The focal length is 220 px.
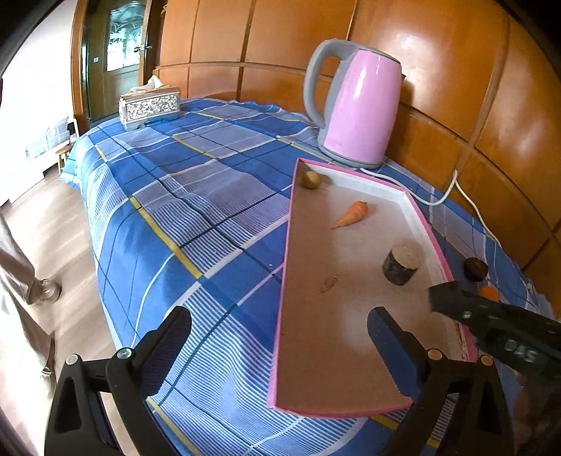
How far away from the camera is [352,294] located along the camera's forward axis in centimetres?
18.1

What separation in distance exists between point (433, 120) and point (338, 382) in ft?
1.85

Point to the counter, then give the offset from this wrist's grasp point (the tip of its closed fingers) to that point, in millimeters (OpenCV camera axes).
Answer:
[193,196], offset (-101, -91, 106)

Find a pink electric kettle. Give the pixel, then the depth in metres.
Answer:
[358,105], 0.298 metres

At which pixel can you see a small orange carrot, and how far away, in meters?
[351,213], 0.242 meters

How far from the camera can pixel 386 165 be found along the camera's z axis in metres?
0.42

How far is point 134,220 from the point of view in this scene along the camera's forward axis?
0.20 metres

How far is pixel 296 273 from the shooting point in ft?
0.61

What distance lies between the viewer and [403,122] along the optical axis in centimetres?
40.6

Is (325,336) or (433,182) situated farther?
(433,182)

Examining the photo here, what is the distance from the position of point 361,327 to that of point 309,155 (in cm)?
31.7

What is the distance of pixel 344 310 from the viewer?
0.17m

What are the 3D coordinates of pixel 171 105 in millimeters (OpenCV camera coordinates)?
(-287, -372, 437)

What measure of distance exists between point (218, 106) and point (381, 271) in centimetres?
68.9

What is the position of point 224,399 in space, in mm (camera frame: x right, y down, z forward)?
(-40, 115, 126)

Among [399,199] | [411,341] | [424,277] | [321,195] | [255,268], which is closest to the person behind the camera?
[411,341]

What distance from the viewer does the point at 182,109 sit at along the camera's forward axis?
54.5 centimetres

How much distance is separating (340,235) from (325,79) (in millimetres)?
511

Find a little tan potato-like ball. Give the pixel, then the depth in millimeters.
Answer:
(311, 180), 272 millimeters

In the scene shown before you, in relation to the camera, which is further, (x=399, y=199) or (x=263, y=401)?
(x=399, y=199)

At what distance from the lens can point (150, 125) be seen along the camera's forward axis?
430mm
